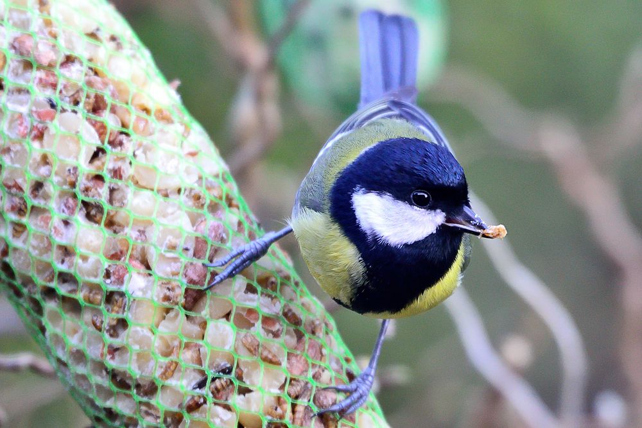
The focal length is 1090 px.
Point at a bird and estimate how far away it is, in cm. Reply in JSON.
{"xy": [379, 202], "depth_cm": 24.3}
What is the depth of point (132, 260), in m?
0.229
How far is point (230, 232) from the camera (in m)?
0.242
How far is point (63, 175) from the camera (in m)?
0.230
